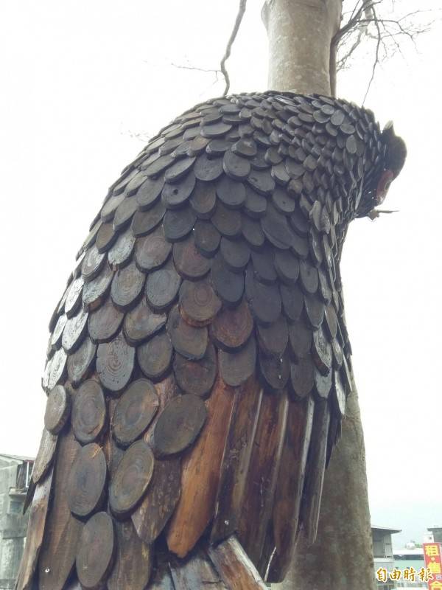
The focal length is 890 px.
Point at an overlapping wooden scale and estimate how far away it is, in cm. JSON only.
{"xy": [131, 478], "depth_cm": 142.8}
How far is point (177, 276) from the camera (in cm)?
157.8
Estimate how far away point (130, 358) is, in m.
1.52
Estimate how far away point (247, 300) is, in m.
1.57
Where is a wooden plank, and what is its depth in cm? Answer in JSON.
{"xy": [201, 473], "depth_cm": 144.6}
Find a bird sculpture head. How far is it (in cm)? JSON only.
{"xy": [383, 170], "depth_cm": 213.9}
